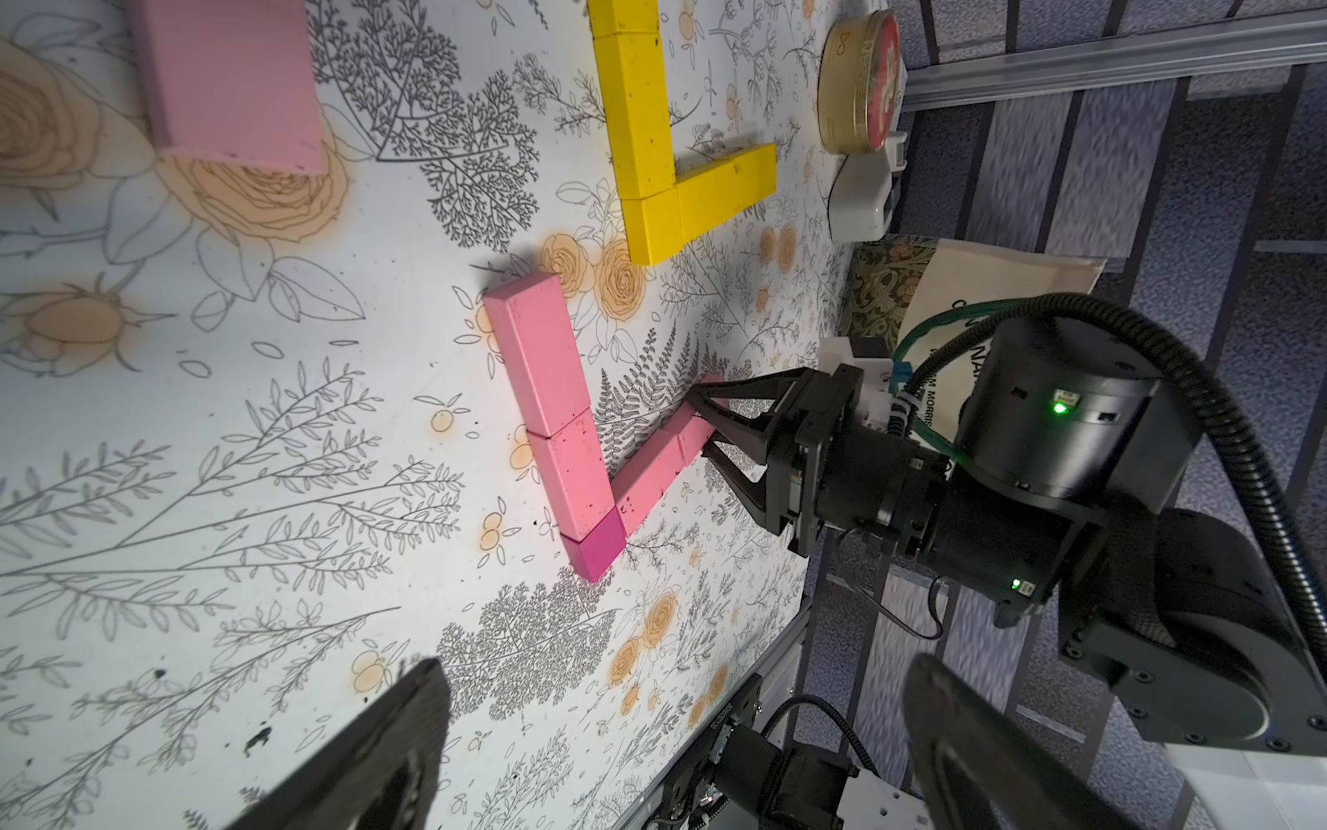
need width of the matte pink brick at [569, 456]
3.1cm
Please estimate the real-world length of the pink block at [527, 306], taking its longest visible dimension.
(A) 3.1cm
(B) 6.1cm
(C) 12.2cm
(B)
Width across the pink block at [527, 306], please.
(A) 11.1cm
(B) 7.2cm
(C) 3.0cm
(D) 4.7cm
(C)
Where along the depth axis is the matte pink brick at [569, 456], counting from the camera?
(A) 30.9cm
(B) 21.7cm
(B)
